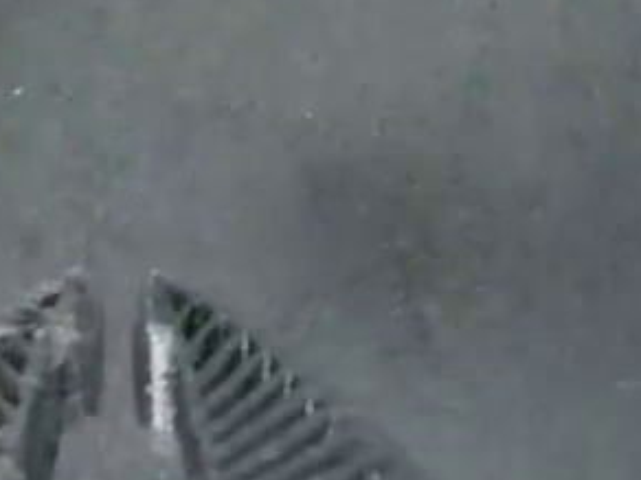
Prompt: Checking: how far is the surface at (315, 454) from my camera right now (centimetres)?
Response: 9.9 cm.

Prompt: Checking: how far is the surface at (530, 272) from my camera right now (centimetres)?
Response: 21.5 cm.

Prompt: Checking: how far is the surface at (268, 62) from my camera right now (centimetres)?
Response: 19.7 cm.

Prompt: Checking: how far is the surface at (405, 424) from my camera right now (centimetres)?
Response: 21.1 cm.

Prompt: Checking: how far is the surface at (466, 332) from my camera right now (centimetres)?
Response: 21.3 cm.

Prompt: Checking: how far is the surface at (336, 167) from my camera right now (centimetres)?
Response: 20.3 cm.

Prompt: For the log: distance between the surface at (336, 167) and the surface at (405, 424) (centimetres)?
Response: 5.4 cm.

Prompt: Find the distance between the surface at (319, 27) and the camera. Measure in centimetres.
Response: 20.0 cm.

